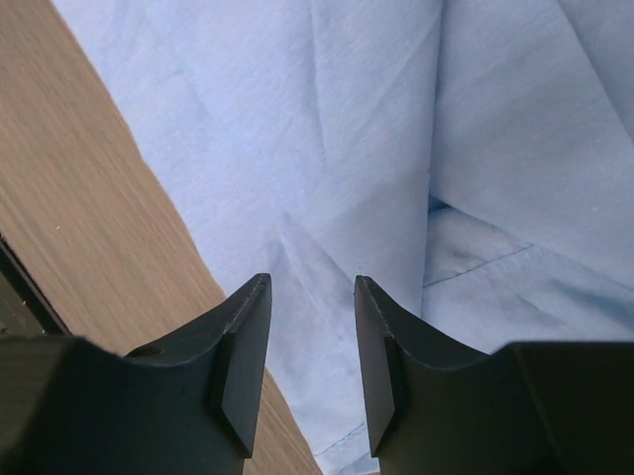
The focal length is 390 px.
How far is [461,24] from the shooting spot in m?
0.171

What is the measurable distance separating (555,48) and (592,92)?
25mm

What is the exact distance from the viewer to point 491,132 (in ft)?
0.607

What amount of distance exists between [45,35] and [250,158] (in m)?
0.170

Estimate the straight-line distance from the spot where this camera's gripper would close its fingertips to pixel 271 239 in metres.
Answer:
0.086

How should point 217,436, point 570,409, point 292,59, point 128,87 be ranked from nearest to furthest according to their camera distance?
point 570,409 → point 217,436 → point 292,59 → point 128,87

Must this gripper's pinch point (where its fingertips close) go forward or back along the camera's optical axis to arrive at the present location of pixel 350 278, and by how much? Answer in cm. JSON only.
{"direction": "forward", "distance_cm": 6.8}

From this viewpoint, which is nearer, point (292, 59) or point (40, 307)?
point (292, 59)

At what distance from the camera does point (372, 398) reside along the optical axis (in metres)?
0.103

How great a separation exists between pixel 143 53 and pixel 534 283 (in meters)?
0.256

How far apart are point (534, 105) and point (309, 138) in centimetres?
10.5

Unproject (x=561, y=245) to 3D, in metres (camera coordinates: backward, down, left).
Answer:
(-0.190, 0.004, -0.120)

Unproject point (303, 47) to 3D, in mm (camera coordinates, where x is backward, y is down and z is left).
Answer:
(-177, -87, 7)

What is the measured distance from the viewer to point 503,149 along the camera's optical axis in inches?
7.32

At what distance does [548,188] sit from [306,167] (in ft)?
0.383

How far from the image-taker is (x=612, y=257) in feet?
0.591

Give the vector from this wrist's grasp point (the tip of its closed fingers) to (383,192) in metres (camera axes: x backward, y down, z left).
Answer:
(-0.039, -0.040, -0.034)

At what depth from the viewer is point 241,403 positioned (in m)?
0.093

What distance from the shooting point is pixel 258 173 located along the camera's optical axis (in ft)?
0.720

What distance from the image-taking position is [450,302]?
0.221m

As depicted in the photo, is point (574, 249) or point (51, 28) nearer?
point (574, 249)

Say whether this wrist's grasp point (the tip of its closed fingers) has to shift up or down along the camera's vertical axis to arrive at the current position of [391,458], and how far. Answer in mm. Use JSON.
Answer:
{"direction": "down", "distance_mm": 31}

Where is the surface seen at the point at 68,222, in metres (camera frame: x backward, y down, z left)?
(-0.289, -0.011, 0.188)

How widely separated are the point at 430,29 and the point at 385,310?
13.1 cm

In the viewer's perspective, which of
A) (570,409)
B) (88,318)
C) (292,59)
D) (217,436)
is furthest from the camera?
(88,318)

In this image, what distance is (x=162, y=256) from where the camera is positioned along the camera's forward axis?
273mm
